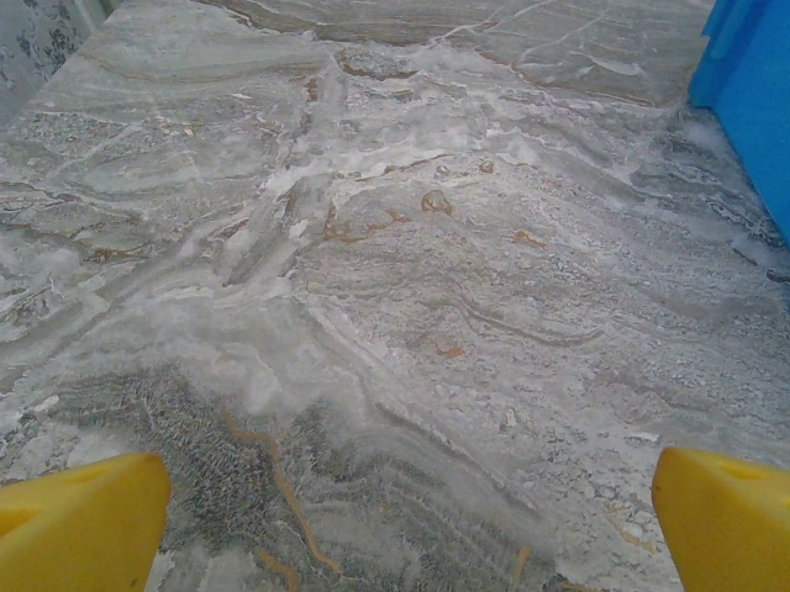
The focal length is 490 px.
The z-distance from the camera to the blue tray seen at (x=757, y=99) is 21.0 centimeters.
To center the blue tray seen at (x=757, y=99) on the tool axis, the gripper moves 15.3 centimeters right and 5.9 centimeters up.
